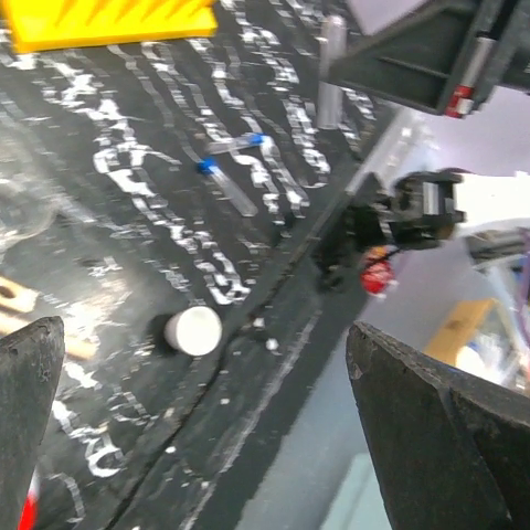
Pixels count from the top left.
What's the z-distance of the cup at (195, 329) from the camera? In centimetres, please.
Close to 44.6 centimetres.

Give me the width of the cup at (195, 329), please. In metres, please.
About 0.052 metres, judging by the image.

